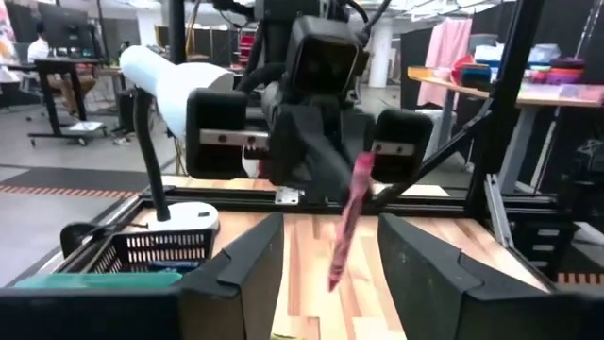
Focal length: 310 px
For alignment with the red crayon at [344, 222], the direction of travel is right.
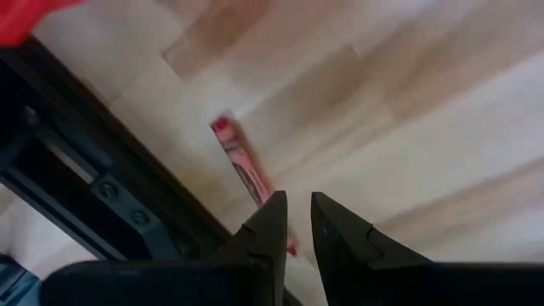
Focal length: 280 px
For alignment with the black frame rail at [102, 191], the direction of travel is left.
